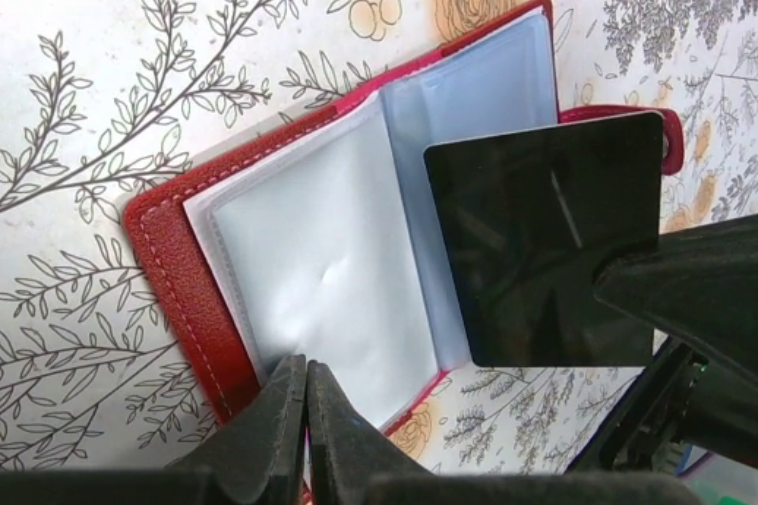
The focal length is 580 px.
What's the camera depth reading for the black card, in m?
=> 0.148
From this photo, how wide is the black card, in m?
=> 0.054
